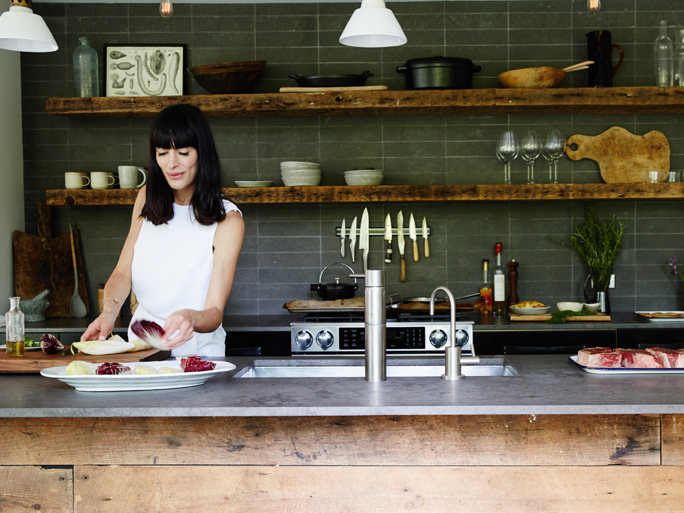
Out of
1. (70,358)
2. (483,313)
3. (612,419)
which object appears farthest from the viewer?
(483,313)

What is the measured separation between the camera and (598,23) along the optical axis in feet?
13.8

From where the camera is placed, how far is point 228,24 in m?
4.37

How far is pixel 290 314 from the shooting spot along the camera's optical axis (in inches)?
169

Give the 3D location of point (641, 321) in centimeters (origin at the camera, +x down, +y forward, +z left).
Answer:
(32, 369, -149)

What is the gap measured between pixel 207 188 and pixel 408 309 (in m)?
1.69

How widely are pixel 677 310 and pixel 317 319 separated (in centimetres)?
203

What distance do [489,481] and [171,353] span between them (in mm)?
1161

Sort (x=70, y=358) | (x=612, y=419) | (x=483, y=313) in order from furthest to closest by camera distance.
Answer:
(x=483, y=313) > (x=70, y=358) > (x=612, y=419)

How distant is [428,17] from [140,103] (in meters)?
1.65

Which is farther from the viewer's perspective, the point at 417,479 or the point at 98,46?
the point at 98,46

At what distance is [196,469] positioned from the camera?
1969 mm

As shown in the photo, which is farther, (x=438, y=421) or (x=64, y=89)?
(x=64, y=89)

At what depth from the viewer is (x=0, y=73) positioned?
4.17 meters

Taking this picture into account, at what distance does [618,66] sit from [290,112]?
1.78 meters

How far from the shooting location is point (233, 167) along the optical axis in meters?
4.40

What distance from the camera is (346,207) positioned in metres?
4.34

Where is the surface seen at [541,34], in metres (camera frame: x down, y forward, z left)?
(-1.25, 4.25, -1.12)

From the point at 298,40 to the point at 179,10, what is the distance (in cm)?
69

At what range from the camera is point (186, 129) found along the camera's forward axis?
243cm

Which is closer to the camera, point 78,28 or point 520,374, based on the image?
point 520,374

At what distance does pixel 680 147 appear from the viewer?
13.8 ft

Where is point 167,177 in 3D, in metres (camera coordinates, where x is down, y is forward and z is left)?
(-0.25, 2.50, 0.56)
